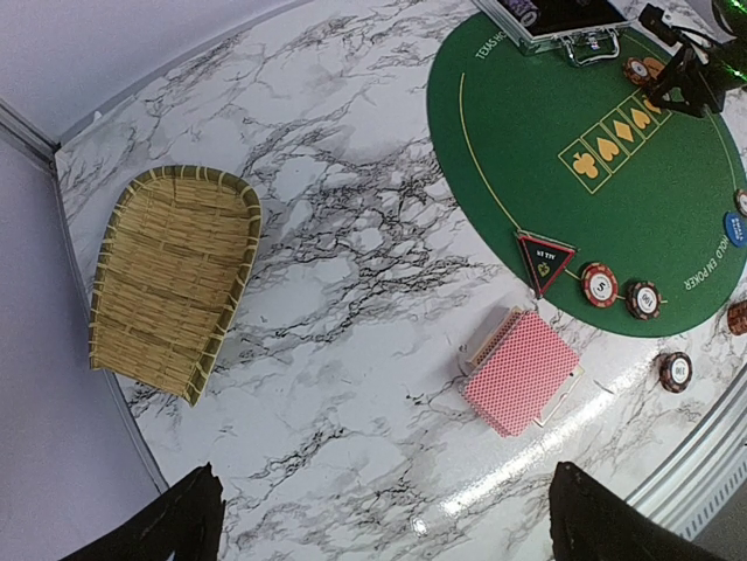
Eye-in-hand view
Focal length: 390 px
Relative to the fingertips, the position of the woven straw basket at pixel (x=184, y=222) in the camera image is higher.
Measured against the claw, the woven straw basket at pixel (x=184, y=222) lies left.
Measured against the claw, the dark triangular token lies right.
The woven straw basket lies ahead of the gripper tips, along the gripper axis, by 0.28 metres.
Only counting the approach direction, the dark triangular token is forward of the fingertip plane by 0.27 metres.
